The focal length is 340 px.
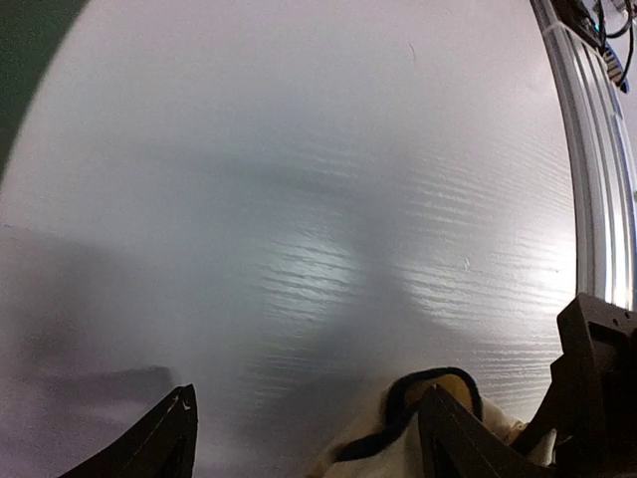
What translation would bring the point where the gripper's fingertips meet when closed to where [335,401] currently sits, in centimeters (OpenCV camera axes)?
(1.1, 1.8, 3.7)

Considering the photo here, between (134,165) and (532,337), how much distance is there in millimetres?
226

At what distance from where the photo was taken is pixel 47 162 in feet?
0.373

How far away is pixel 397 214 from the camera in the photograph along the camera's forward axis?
15.1 centimetres

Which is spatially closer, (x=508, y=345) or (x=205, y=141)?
(x=205, y=141)

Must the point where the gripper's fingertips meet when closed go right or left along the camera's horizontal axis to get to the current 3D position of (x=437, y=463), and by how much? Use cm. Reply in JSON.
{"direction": "right", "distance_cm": 3.7}

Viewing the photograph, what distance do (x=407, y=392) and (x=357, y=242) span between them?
72mm

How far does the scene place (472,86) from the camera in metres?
0.182

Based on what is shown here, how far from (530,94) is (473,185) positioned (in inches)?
4.49

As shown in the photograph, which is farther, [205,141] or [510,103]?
[510,103]

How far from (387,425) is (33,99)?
0.223 metres

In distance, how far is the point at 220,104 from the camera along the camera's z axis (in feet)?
0.452

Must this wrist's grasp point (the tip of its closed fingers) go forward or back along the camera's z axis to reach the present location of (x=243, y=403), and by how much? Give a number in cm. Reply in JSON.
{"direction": "forward", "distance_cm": 2.8}

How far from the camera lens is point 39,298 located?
4.14 inches

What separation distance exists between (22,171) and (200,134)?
8.5 centimetres

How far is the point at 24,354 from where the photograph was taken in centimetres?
9.9

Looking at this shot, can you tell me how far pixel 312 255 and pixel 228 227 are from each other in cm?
3.5

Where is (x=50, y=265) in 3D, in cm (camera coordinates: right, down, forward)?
(-10.4, 1.3, 10.9)

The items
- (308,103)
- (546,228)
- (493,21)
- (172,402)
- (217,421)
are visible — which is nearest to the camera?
(172,402)

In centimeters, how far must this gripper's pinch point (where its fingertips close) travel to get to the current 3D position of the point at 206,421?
5.1

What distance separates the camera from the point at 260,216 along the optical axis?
0.135 meters

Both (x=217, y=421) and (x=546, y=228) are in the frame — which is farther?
(x=546, y=228)

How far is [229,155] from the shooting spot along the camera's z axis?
0.444ft

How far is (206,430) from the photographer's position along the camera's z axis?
4.52 inches

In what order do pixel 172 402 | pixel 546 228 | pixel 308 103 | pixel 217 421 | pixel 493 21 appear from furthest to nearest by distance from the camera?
pixel 493 21 → pixel 546 228 → pixel 308 103 → pixel 217 421 → pixel 172 402

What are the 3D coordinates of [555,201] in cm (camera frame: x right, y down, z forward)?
(16.8, -2.1, 18.8)

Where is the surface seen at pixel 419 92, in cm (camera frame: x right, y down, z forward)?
(6.0, -7.7, 16.8)
